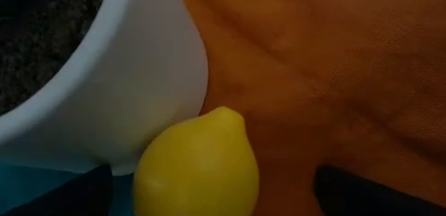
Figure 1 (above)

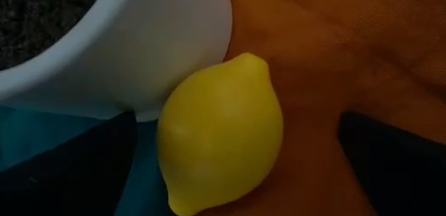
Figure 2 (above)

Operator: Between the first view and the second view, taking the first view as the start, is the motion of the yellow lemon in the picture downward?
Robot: no
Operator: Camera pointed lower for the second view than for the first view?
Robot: yes
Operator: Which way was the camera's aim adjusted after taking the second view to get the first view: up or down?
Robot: up
